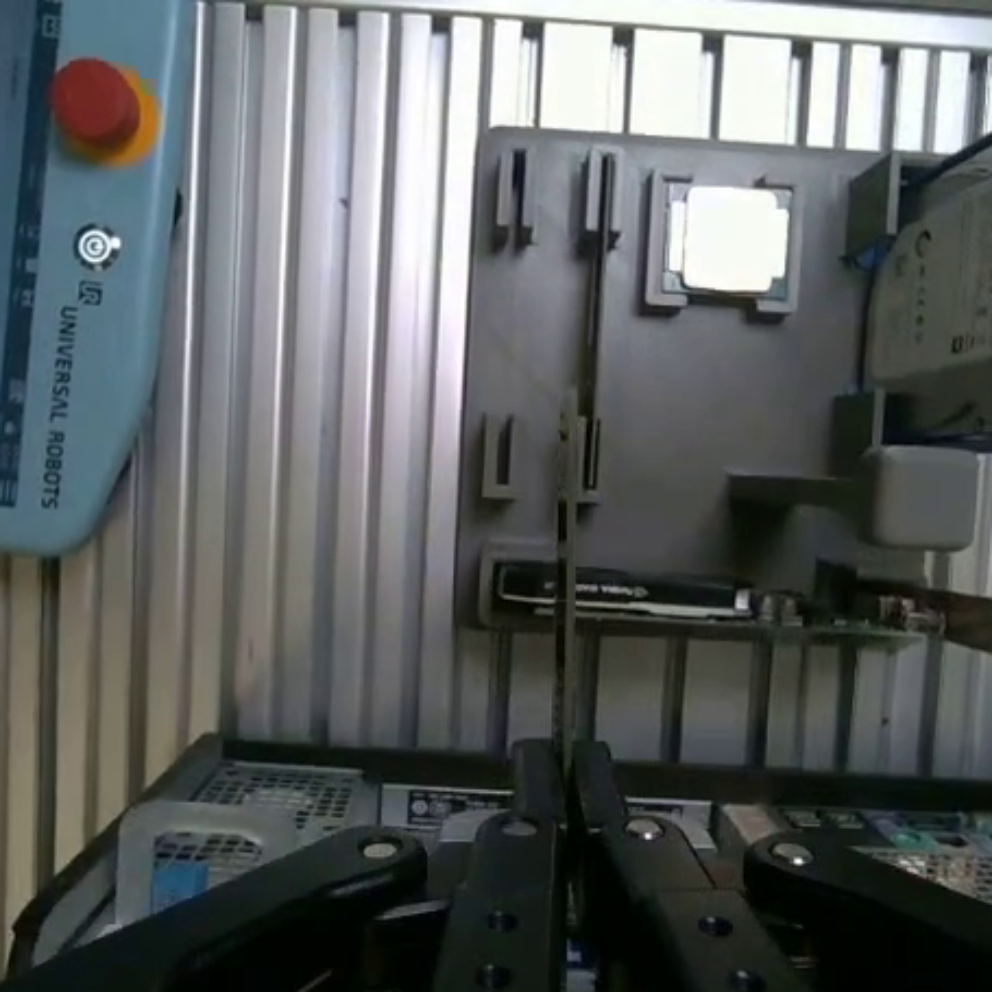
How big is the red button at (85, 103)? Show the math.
Actual size ~ 3.0 cm
Edge pixels: (51, 103), (138, 103)
Size in pixels = 138 - 51 = 87 px
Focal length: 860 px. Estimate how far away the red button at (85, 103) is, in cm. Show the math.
Distance = focal length * actual size / size in pixels = 860 * 3.0 / 87 = 29.7 cm
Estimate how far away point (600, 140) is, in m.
0.366
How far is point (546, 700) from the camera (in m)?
0.385
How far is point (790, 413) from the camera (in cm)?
37.4
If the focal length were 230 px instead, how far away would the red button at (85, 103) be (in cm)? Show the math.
Distance = focal length * actual size / size in pixels = 230 * 3.0 / 87 = 7.9 cm
